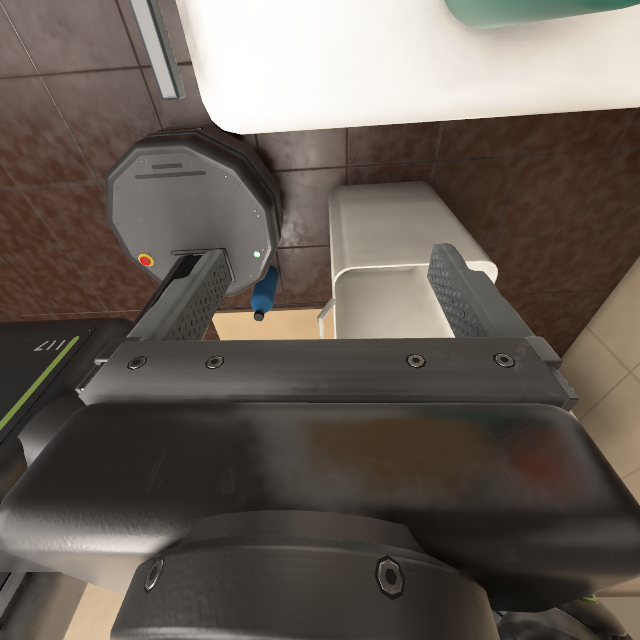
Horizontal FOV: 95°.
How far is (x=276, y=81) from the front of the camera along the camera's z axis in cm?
20.5

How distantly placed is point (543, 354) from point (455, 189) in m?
1.181

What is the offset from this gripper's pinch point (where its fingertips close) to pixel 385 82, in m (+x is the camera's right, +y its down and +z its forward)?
(0.043, -0.136, 0.045)

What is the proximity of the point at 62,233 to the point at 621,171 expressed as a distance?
6.968ft

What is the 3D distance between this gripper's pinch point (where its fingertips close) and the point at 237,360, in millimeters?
99

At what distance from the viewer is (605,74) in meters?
0.202

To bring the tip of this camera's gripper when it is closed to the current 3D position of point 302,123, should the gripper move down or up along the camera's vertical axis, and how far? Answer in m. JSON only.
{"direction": "up", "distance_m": 0.123}

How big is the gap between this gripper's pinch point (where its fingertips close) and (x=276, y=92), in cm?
14.5

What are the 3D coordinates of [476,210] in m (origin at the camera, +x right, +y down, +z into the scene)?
(0.601, -0.421, 1.122)

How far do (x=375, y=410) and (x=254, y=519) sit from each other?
0.030 m

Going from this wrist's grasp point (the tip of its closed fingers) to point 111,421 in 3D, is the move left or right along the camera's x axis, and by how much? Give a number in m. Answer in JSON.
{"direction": "left", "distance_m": 0.048}

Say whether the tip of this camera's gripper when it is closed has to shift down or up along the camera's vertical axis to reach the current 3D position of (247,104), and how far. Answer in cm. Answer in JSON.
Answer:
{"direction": "up", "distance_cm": 12.8}

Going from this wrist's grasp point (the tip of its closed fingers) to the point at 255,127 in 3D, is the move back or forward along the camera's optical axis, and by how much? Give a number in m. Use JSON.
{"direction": "forward", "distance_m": 0.071}

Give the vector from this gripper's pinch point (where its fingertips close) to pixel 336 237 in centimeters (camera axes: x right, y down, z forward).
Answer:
(4.1, -19.3, 63.1)

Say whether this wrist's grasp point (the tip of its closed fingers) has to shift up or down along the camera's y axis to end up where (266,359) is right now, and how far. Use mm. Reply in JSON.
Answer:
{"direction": "down", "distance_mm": 41}

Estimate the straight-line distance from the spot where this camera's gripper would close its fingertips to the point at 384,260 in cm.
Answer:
53.6

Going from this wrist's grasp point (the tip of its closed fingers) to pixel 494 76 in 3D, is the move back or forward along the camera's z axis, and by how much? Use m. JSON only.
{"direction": "forward", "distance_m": 0.042}

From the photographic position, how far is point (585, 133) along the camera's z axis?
95.1 cm

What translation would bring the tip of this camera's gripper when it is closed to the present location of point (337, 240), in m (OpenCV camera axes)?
(0.043, -0.180, 0.615)

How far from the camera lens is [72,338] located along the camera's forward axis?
1.236 feet
